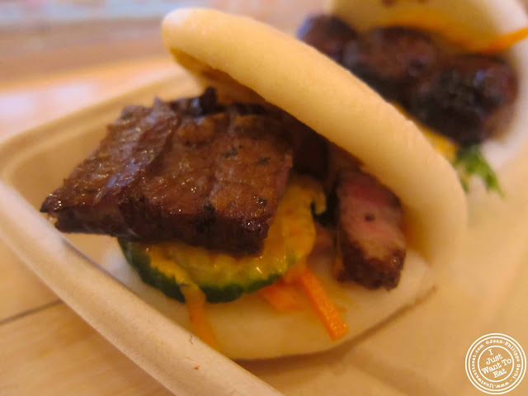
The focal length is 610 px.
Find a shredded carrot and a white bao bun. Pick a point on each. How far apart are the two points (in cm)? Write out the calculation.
Shredded carrot: at (322, 304), depth ~ 15.8 cm
White bao bun: at (348, 130), depth ~ 14.0 cm
Difference in the image plane ~ 4.3 cm
Depth difference = 15.8 - 14.0 = 1.8 cm
Straight-line distance = sqrt(difference in the image plane**2 + depth difference**2) = sqrt(4.3**2 + 1.8**2) = 4.7 cm
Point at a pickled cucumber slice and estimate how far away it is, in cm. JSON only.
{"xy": [228, 266], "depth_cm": 15.2}
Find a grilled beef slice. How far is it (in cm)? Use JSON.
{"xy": [180, 176], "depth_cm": 14.9}
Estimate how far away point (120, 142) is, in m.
0.16
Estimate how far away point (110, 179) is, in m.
0.15
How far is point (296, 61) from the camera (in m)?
0.14
